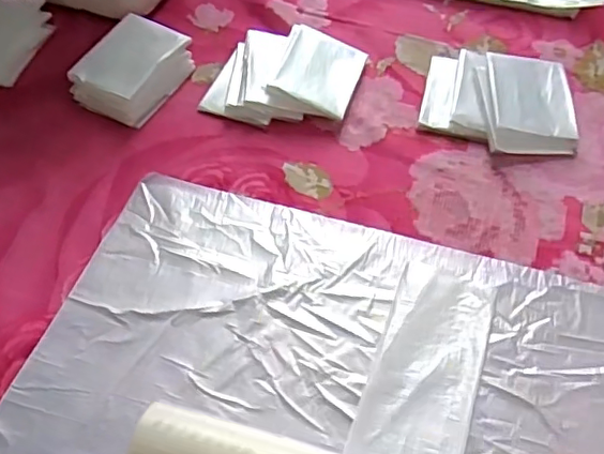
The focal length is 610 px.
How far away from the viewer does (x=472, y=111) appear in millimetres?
465

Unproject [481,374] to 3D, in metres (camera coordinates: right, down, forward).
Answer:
(0.106, 0.087, 0.358)

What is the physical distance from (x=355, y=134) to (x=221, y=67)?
5.25 inches

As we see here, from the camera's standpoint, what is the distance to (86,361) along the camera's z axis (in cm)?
37.7

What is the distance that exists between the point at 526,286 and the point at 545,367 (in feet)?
0.179

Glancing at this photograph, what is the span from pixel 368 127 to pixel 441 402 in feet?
0.718

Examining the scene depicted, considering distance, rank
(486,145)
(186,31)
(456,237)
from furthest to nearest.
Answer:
(186,31)
(486,145)
(456,237)

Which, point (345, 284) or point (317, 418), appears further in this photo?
point (345, 284)

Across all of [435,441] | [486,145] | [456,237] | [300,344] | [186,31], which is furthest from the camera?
[186,31]

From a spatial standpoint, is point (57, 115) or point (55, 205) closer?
point (55, 205)

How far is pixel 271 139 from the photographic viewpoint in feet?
1.556

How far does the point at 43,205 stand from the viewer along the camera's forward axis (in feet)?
1.458

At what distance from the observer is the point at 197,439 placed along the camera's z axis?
308mm

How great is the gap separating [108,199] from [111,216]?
0.015m

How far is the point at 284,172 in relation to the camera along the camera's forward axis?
0.454m

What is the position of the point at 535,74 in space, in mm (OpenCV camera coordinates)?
(183, -119, 473)

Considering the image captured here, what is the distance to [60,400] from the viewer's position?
362 millimetres

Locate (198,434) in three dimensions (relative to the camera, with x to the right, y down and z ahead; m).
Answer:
(-0.053, 0.106, 0.309)

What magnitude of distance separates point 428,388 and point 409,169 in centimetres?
16.7

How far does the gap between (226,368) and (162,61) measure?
258mm

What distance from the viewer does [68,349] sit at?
381mm

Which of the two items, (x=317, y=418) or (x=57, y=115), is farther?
(x=57, y=115)

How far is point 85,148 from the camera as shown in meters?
0.472
